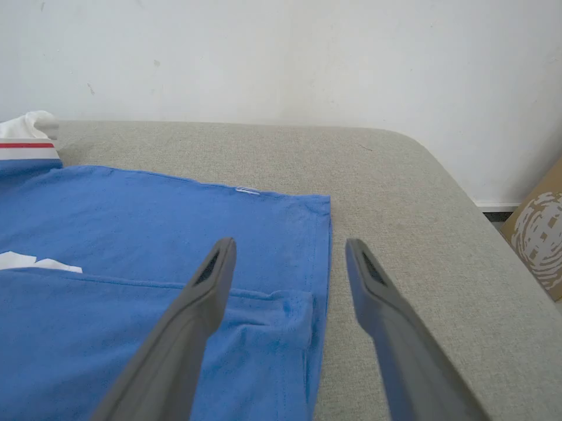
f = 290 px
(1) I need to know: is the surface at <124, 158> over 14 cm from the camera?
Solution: Yes
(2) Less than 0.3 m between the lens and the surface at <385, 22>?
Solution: No
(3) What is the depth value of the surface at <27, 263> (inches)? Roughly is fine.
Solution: 9 in
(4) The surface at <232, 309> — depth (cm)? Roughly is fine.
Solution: 21 cm
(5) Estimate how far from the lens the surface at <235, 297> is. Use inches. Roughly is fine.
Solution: 9 in
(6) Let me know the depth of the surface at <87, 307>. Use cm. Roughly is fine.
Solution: 20 cm
